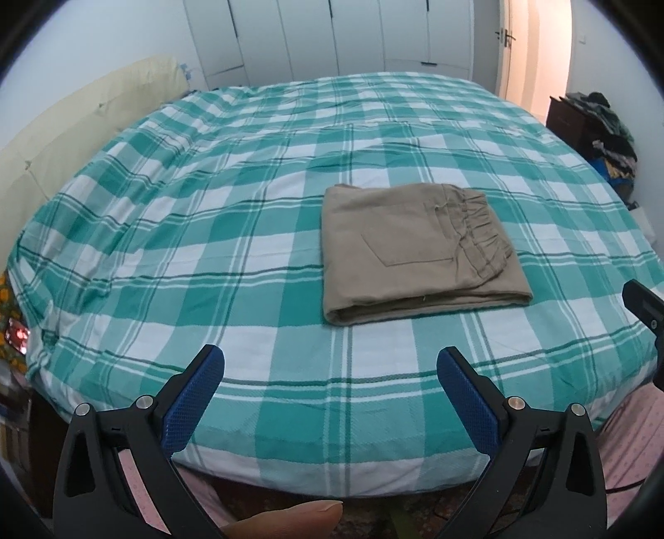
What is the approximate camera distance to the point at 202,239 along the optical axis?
0.452m

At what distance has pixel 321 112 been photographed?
76.6cm

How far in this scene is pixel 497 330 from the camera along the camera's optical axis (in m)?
0.266

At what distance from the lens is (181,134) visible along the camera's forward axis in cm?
71.7

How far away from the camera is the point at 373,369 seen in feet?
0.877

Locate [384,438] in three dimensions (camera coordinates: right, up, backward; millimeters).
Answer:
(56, -163, -218)

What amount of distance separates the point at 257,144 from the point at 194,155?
0.754ft

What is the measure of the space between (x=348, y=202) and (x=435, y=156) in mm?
285

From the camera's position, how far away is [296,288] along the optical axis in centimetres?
35.7

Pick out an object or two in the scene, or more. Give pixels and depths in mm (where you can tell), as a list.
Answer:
- tan pants (415, 248): 332 mm
- cream headboard (83, 124)
- green-and-white checked bed cover (207, 257): 423 mm

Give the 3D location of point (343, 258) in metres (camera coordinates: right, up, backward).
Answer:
(0.019, 0.024, -0.338)

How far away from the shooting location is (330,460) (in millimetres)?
213

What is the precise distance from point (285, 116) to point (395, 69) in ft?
5.705

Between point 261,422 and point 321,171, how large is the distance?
47.8 cm

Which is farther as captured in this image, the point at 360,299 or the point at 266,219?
the point at 266,219

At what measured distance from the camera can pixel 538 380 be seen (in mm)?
212

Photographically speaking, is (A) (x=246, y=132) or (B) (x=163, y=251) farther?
(A) (x=246, y=132)
